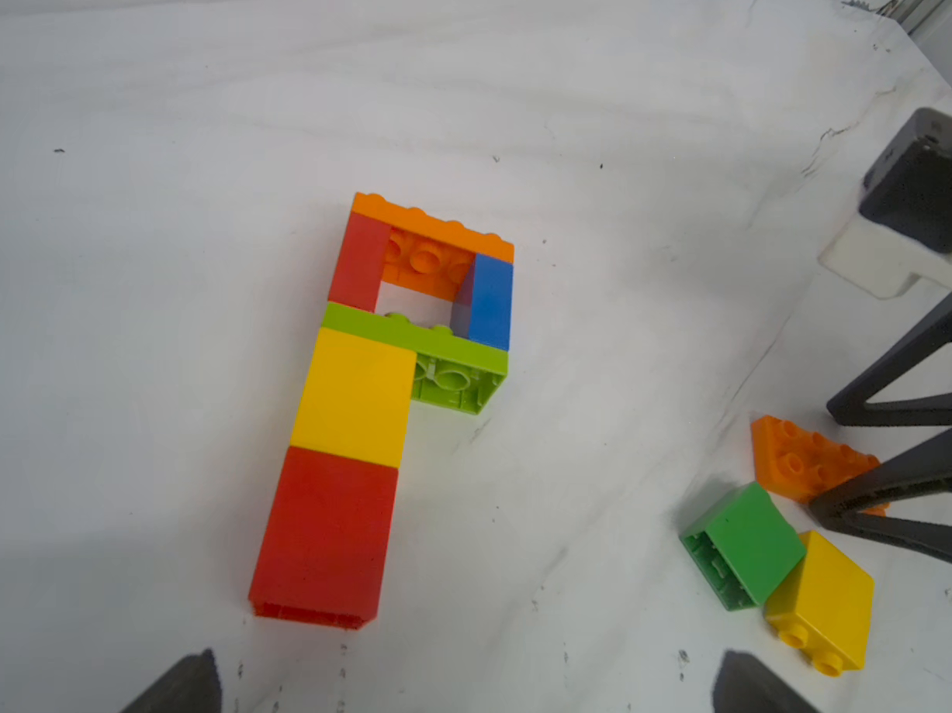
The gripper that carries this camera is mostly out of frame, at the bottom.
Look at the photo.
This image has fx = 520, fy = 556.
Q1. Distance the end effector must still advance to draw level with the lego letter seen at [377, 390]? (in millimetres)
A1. Roughly 78 mm ahead of the tips.

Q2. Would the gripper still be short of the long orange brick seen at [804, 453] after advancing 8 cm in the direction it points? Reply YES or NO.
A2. YES

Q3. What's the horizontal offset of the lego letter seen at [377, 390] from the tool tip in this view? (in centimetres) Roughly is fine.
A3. 3 cm left, more or less.

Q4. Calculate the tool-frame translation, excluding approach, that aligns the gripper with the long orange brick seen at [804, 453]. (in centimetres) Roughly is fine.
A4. Go 15 cm right and 4 cm down.

